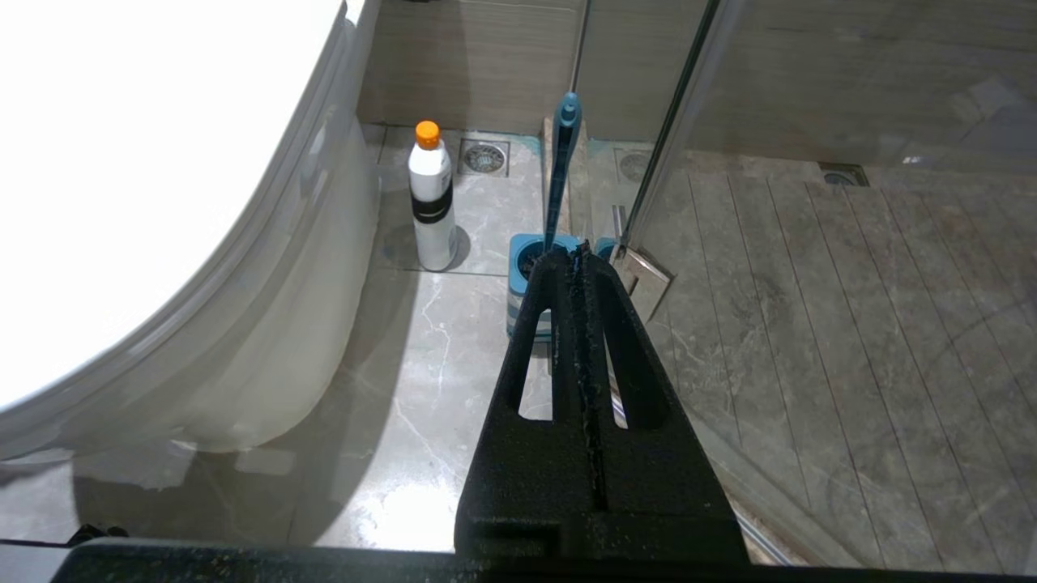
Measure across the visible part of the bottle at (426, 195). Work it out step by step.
Real size ≈ 5.5 cm
Edge pixels: (411, 197), (452, 194)
Apparent size = sqrt((452 - 411)^2 + (197 - 194)^2) = 41 px
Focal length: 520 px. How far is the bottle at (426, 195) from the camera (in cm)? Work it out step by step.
Distance from the camera = focal length * real size / apparent size = 520 * 5.5 / 41 = 69.8 cm
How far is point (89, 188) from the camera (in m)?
0.397
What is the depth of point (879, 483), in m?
0.660
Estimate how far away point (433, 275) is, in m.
0.834
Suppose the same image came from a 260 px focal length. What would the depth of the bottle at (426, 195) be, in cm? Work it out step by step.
Distance from the camera = focal length * real size / apparent size = 260 * 5.5 / 41 = 34.9 cm
